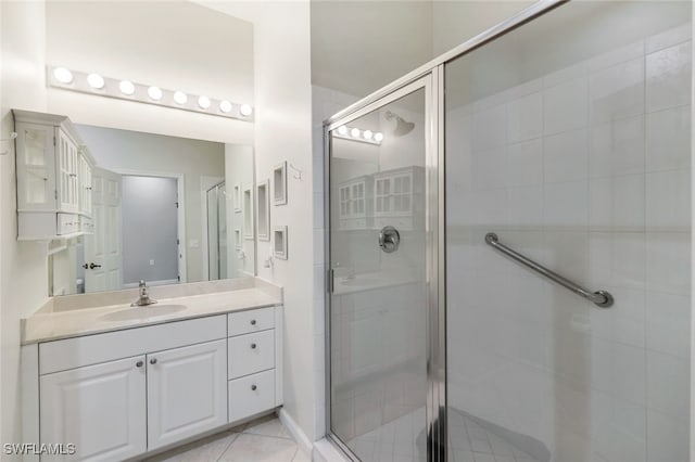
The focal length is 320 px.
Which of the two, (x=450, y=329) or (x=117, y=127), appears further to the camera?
(x=117, y=127)

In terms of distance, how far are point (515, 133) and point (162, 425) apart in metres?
2.41

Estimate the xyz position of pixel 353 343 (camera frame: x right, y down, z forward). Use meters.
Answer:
(0.03, 0.61, 1.70)

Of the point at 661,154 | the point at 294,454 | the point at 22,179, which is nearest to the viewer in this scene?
the point at 661,154

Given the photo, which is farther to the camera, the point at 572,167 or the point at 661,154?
the point at 572,167

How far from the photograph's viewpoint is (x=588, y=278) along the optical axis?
4.73ft

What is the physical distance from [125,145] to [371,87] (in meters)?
1.69

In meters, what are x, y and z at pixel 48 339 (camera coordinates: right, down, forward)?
(-1.37, 0.50, 1.45)

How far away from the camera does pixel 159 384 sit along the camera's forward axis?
170 centimetres

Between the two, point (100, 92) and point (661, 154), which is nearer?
point (661, 154)

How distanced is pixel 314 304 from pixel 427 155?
0.99 m

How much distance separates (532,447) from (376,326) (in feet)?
3.21

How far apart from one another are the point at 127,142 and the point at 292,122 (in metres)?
1.16

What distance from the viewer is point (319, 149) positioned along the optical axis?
1.75 metres

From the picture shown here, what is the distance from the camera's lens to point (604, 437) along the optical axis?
4.61 ft

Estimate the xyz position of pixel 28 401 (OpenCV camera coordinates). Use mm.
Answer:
(-1409, 756, 1398)

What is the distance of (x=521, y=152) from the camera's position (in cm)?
160

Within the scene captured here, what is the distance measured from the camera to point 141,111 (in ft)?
7.16

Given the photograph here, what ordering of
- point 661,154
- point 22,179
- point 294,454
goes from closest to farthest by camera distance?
1. point 661,154
2. point 22,179
3. point 294,454

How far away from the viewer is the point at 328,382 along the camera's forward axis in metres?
1.77

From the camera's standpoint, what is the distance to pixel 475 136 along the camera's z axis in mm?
1650

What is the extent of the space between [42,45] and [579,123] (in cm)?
289

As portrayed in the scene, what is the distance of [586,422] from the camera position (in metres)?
1.46
